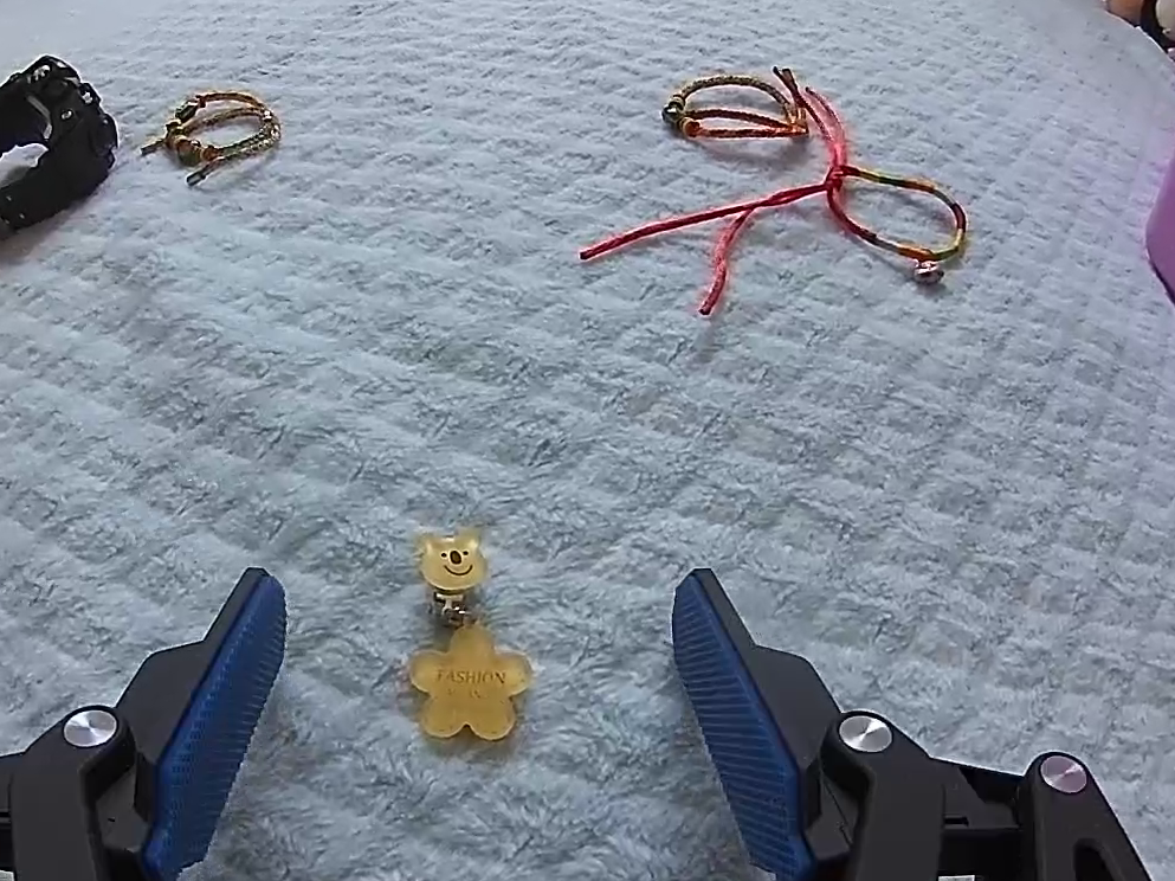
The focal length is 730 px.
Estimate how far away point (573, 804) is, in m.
0.106
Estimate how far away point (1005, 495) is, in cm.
13.8
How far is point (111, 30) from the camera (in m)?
0.355
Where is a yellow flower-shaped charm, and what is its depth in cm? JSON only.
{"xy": [471, 686], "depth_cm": 11.9}
